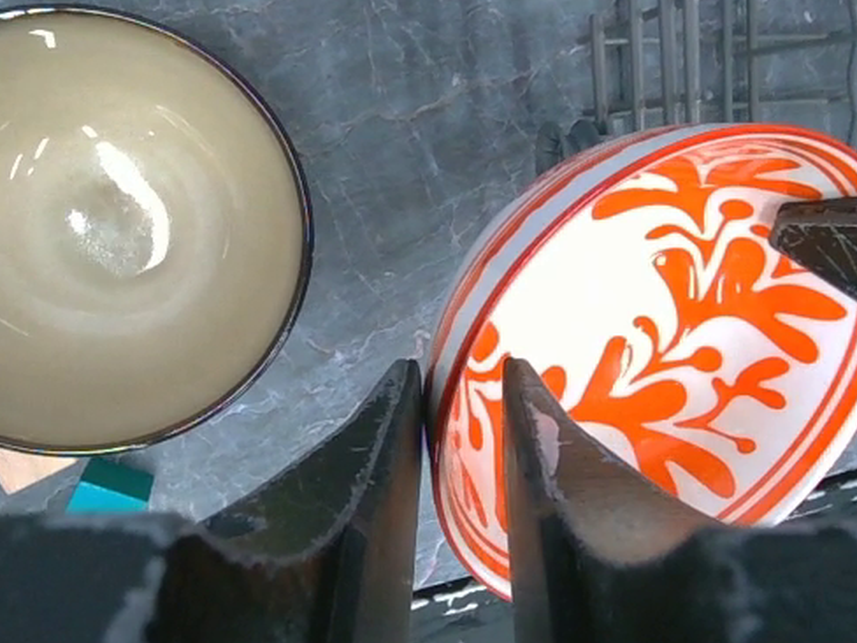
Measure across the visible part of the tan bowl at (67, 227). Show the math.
Real size ≈ 12.6 cm
Opposite edges: (48, 10), (79, 451)
Size in pixels = √((79 - 48)² + (451 - 10)²) = 442 px
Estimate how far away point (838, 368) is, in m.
0.187
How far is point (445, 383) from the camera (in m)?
0.130
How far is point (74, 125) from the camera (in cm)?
24.5
